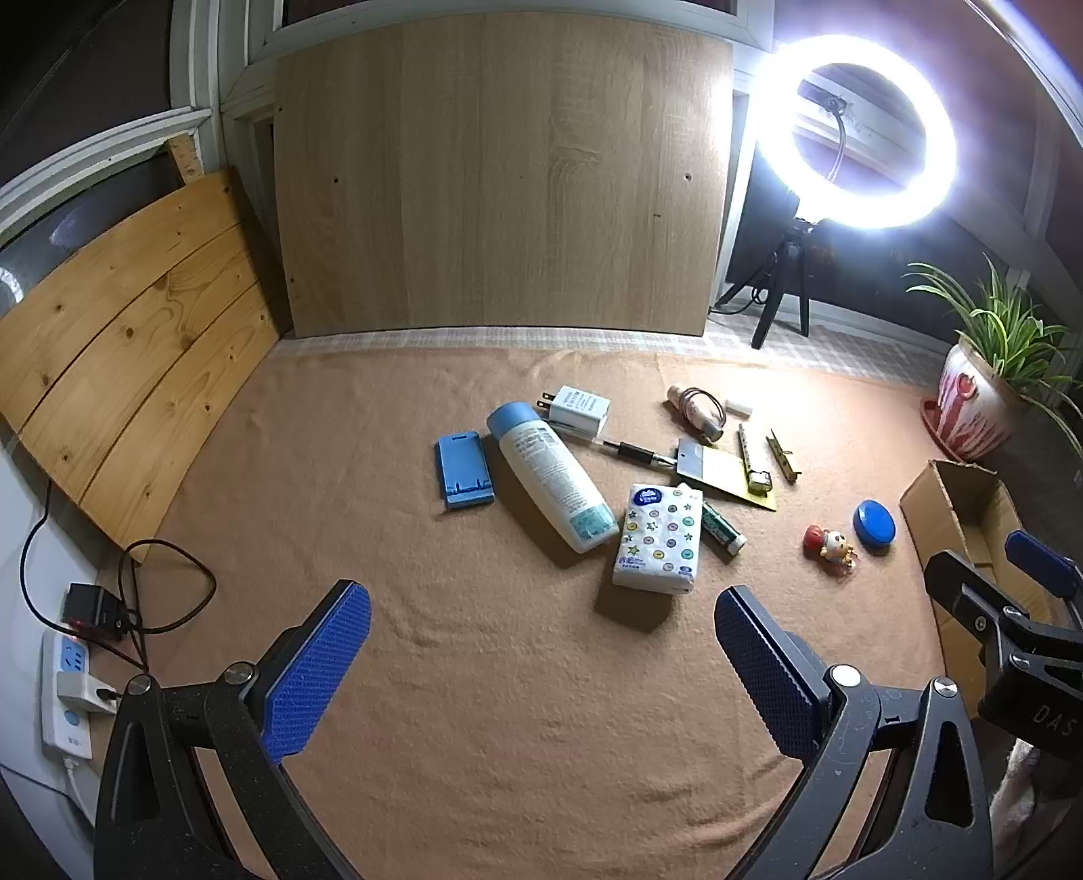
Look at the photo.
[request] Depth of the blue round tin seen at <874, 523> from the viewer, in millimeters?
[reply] 304
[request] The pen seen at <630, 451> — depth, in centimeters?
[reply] 36.8
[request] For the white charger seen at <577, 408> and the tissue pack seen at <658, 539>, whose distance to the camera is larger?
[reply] white charger
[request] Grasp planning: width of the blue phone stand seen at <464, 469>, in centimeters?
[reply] 4.4
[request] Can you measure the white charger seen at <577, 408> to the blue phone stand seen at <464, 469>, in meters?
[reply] 0.115
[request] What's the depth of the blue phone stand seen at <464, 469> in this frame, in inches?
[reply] 13.9
